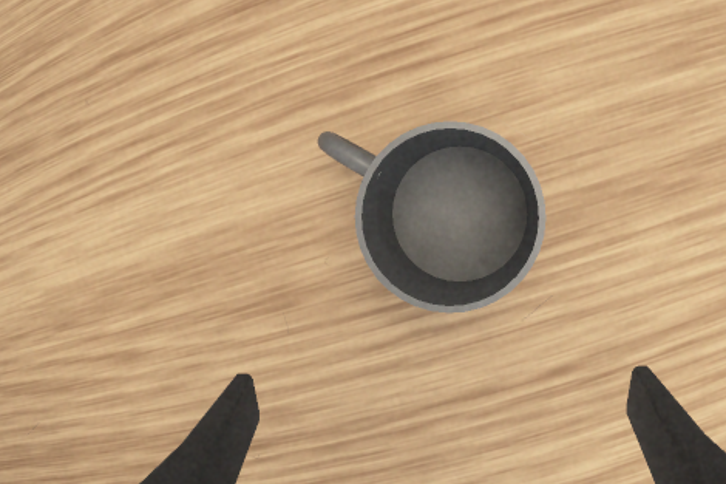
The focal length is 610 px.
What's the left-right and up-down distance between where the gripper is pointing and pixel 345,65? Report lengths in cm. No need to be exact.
left by 5 cm and up by 5 cm

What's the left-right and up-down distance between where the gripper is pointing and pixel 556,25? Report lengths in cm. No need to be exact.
right by 7 cm and up by 7 cm

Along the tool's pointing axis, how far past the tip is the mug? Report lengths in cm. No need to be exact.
21 cm

